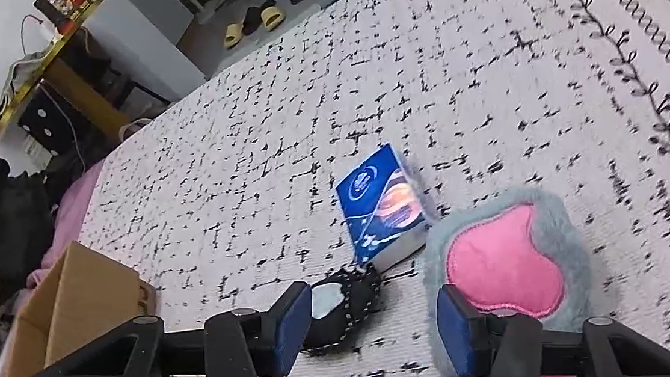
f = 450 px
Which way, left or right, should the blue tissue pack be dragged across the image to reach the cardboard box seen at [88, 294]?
left
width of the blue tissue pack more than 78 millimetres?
no
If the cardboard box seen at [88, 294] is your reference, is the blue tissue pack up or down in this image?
up
